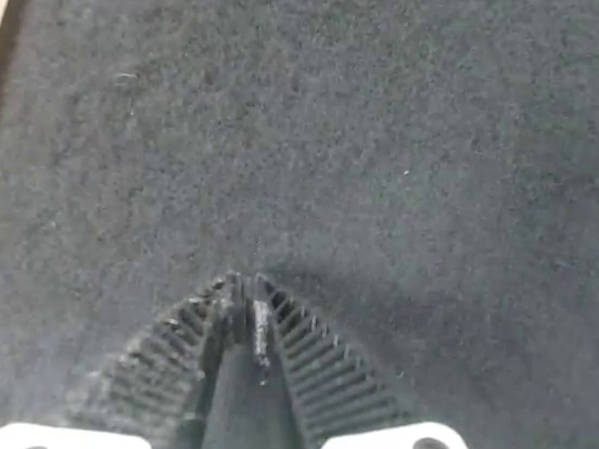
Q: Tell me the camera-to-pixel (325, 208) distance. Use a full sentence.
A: In camera coordinates, pixel (325, 208) has a depth of 0.136 meters.
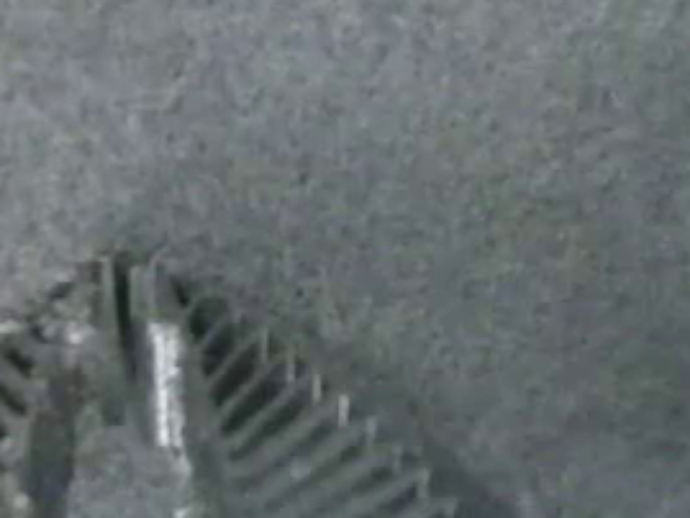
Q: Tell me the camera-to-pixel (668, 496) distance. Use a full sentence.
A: In camera coordinates, pixel (668, 496) has a depth of 0.134 meters.
